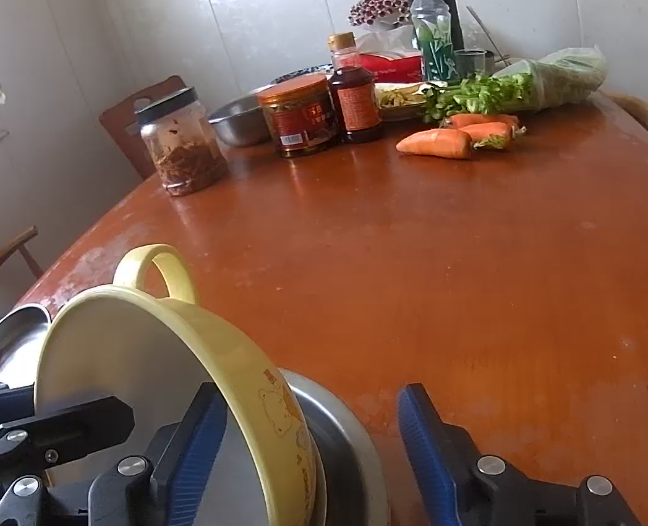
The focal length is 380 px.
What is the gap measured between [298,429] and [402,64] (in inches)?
28.33

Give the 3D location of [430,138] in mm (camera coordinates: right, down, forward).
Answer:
(118, -140, 401)

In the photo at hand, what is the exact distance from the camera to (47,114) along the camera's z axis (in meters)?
0.987

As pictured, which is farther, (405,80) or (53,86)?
(53,86)

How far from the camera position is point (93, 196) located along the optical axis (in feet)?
3.986

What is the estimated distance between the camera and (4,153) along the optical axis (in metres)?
0.847

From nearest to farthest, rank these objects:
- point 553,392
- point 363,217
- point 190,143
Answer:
1. point 553,392
2. point 363,217
3. point 190,143

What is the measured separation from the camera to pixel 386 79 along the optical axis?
26.39 inches

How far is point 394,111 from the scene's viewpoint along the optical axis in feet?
1.722

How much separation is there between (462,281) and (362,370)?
97mm

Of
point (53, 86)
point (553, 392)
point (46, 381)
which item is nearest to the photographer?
point (46, 381)

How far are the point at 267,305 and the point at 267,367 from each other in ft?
0.603

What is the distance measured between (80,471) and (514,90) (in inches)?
22.65

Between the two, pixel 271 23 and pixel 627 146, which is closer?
pixel 627 146

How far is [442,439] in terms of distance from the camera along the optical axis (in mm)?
86

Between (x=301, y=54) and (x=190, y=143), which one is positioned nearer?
(x=190, y=143)

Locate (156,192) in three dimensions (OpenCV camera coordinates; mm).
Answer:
(-266, -116, 562)

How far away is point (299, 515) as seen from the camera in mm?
78

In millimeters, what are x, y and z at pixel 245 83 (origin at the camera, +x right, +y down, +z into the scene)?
(-279, -660, 1265)

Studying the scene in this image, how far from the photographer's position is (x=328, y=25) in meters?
1.066

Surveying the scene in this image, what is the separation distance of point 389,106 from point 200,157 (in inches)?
10.97

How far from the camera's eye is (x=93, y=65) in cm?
114.5

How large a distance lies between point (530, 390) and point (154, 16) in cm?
158.6
